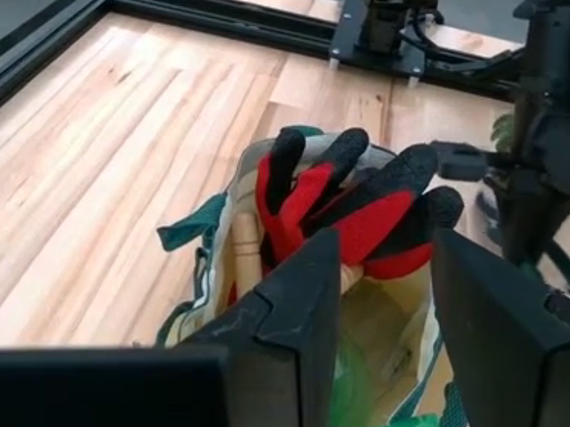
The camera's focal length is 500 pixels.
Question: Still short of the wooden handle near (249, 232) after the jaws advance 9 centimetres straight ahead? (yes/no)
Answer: yes

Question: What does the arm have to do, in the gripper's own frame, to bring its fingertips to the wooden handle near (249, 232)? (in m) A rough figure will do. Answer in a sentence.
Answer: The TCP reaches the wooden handle near (249, 232) after a tool-frame translation of 0.06 metres to the left, 0.06 metres down and 0.13 metres forward.

